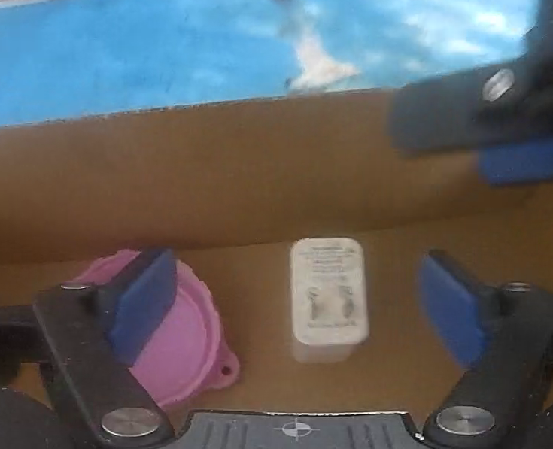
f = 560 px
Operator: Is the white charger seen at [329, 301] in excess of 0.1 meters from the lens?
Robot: yes
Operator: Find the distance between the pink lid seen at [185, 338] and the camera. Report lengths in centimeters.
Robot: 23.1 centimeters
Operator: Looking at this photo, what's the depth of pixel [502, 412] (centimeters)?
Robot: 6.7 centimeters
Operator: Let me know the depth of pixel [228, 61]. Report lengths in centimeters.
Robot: 32.3 centimeters
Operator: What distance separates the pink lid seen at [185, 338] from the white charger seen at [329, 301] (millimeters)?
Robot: 62 millimeters
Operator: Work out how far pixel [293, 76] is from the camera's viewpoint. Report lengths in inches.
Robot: 12.6 inches
